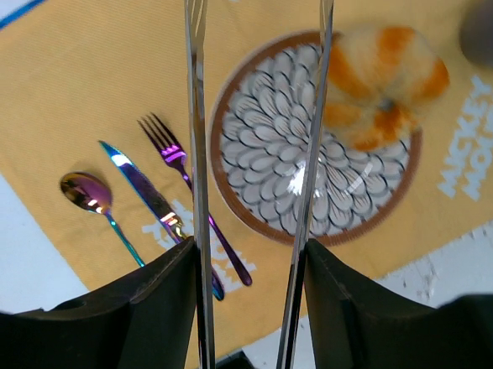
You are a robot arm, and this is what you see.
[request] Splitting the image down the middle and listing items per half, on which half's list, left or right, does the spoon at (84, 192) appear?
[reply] Left.
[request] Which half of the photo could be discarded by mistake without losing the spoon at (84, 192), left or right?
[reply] Right.
